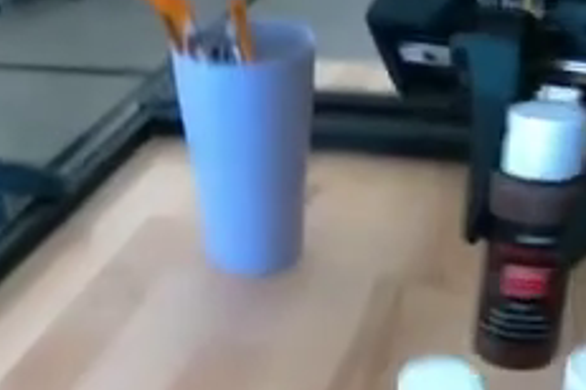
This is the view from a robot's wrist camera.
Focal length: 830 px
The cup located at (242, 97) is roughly 6.5 centimetres across.
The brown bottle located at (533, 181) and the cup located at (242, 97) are 17.0 centimetres apart.
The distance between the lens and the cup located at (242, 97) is 41.5 centimetres.
